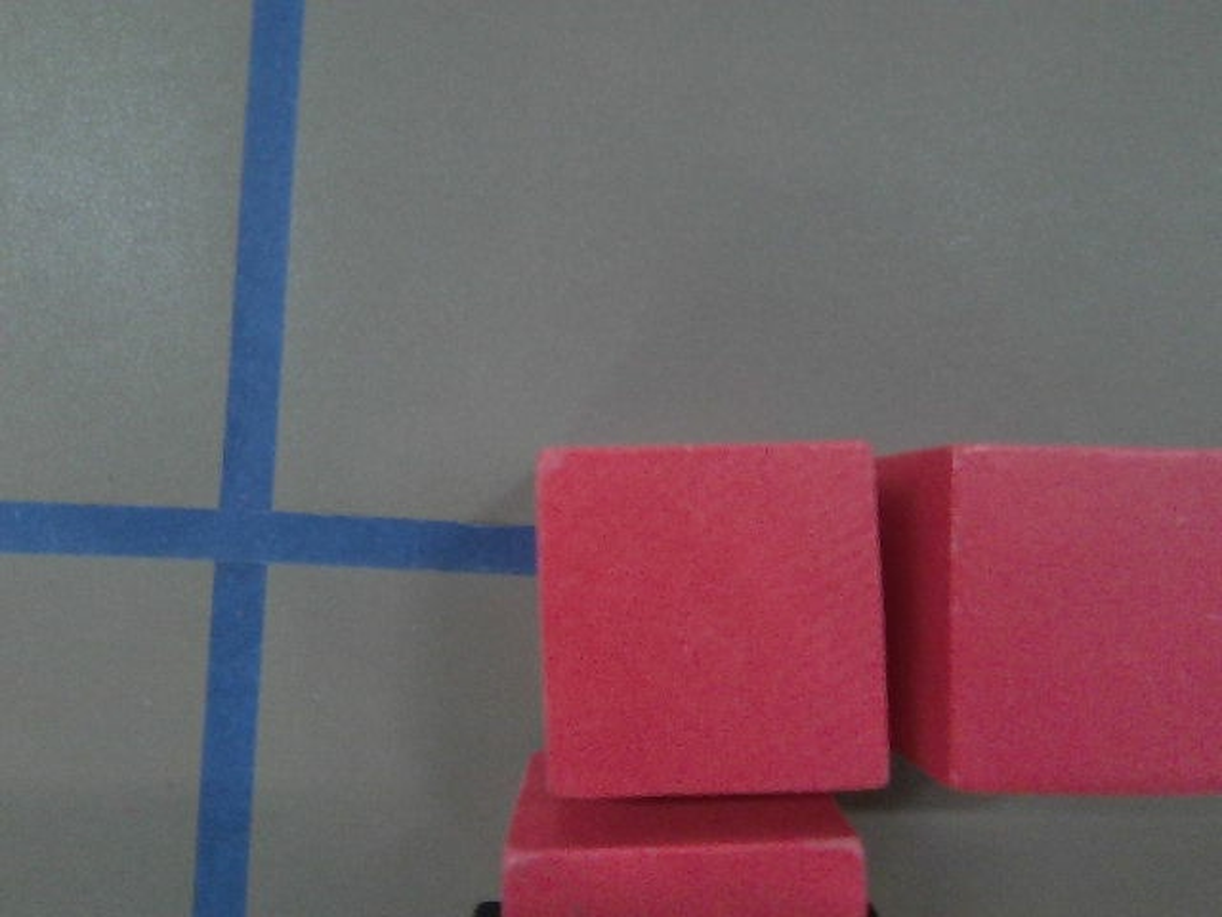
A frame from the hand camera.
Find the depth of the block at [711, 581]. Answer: 12.6 cm.
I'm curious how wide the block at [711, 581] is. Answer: 4.8 cm.
